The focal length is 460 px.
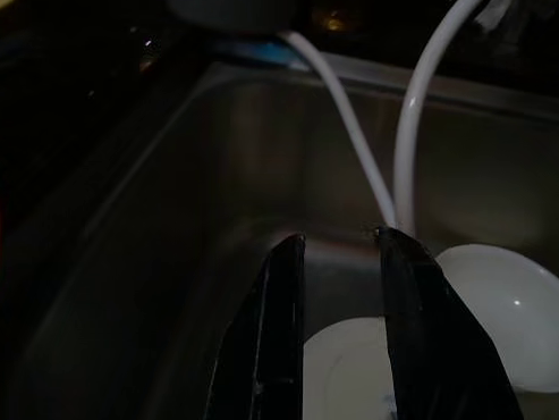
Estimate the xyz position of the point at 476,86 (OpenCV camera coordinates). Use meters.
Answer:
(0.172, -0.108, 0.385)

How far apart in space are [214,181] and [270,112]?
7.4cm

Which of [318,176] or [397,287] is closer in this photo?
[397,287]

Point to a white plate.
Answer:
(340, 395)

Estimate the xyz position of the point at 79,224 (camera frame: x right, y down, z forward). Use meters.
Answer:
(-0.090, 0.006, 0.212)

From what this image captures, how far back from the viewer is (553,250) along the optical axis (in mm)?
430

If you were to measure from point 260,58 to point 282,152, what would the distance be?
0.082m

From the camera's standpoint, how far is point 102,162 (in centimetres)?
23.4

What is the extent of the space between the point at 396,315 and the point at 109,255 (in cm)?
18.4

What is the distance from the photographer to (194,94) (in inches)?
13.28

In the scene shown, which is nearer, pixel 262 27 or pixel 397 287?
pixel 397 287

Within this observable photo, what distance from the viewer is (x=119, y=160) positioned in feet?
0.808

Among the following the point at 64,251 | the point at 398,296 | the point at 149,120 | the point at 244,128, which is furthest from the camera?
the point at 244,128

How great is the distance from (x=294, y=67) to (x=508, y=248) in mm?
272

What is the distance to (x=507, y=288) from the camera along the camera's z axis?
40.7cm

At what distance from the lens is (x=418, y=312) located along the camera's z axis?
7.8 centimetres

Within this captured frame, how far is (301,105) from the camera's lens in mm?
386

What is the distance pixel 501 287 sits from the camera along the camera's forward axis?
40.7cm

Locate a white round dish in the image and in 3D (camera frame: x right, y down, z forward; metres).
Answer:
[516, 310], at (0.207, 0.088, 0.395)
